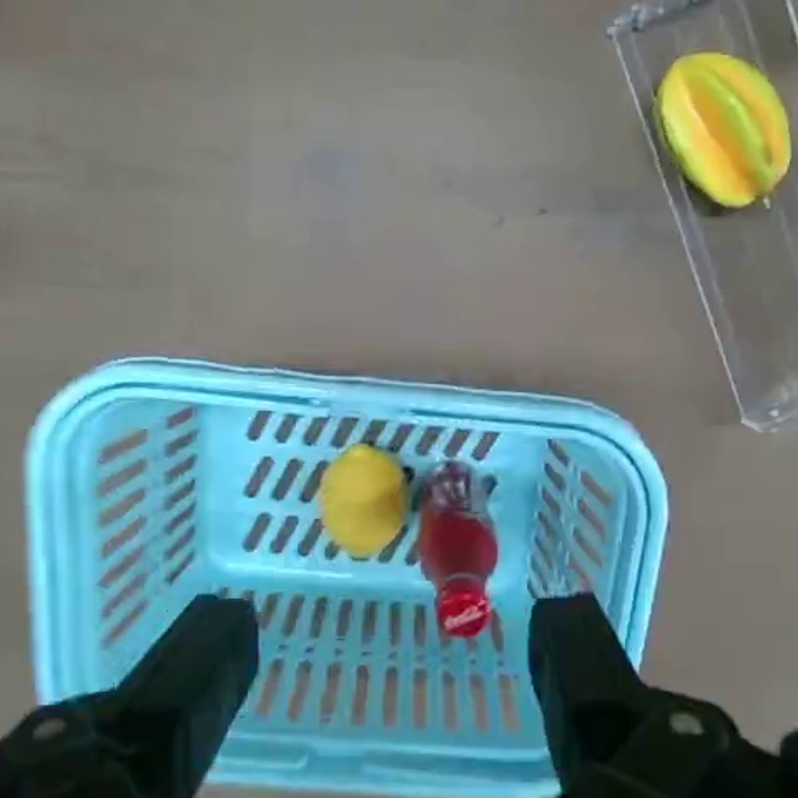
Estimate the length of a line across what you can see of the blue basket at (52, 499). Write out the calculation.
Real size ~ 32.2 cm
Opposite edges: (29, 555), (651, 616)
Size in pixels = sqrt((651 - 29)**2 + (616 - 555)**2) = 625 px
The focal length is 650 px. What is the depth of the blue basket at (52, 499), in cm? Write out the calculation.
Depth = focal length * real size / size in pixels = 650 * 32.2 / 625 = 33.5 cm
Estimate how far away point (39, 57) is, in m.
0.438
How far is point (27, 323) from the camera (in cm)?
47.7
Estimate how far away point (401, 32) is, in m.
0.439
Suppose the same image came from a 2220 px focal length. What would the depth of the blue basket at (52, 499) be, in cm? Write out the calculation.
Depth = focal length * real size / size in pixels = 2220 * 32.2 / 625 = 114.4 cm
